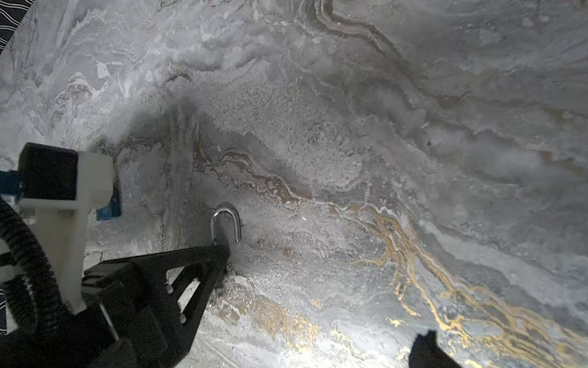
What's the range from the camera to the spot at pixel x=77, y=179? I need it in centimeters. It's about 15.9 cm away.
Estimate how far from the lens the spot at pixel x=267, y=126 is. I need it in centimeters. About 22.7 cm.
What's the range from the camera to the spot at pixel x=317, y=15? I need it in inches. Roughly 8.2 in from the viewpoint.
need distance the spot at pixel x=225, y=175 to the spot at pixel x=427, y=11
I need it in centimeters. About 17.9 cm.
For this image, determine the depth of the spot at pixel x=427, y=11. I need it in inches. It's about 6.8 in away.
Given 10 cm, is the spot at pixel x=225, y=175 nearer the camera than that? No
